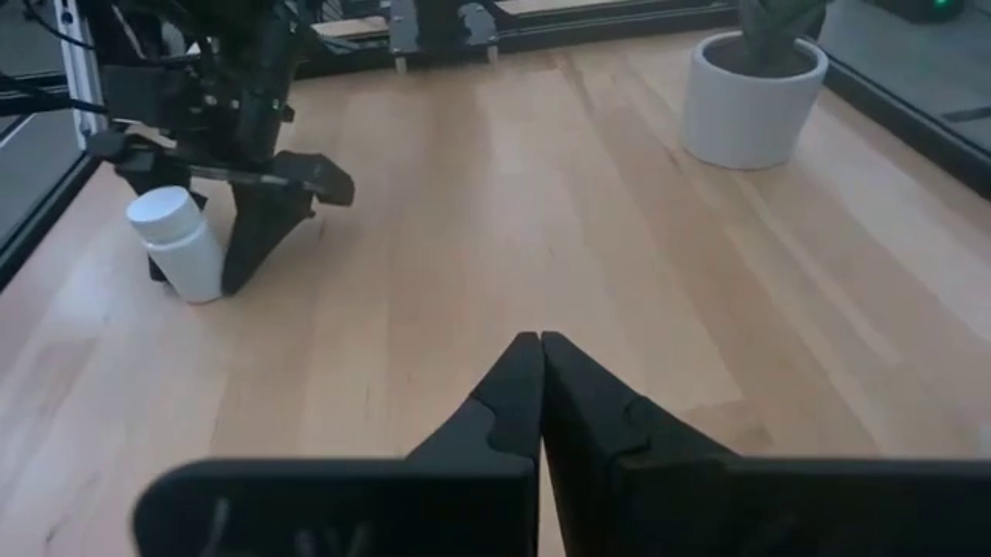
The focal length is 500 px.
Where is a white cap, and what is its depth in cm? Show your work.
Pixel: (163, 211)
Edges: (138, 230), (191, 198)
Apparent size = sqrt((191 - 138)^2 + (230 - 198)^2) = 62 px
Physical size ≈ 3.5 cm
Depth = focal length * physical size / apparent size = 500 * 3.5 / 62 = 28.2 cm
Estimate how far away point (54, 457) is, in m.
0.261
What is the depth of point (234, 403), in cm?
27.7
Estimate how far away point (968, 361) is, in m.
0.266
